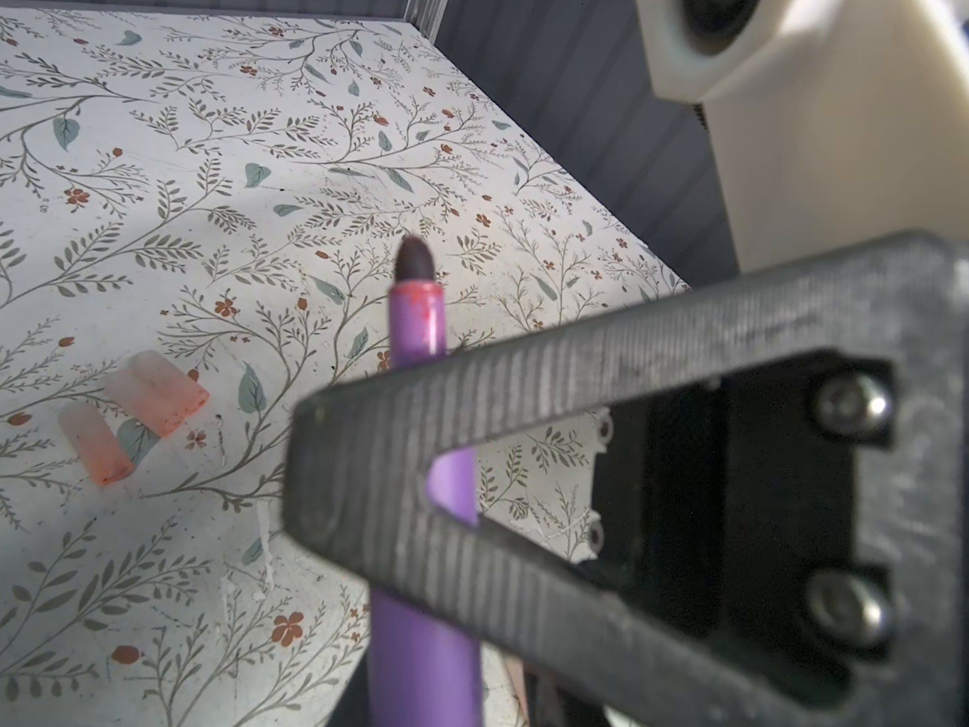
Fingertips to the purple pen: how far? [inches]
2.0 inches
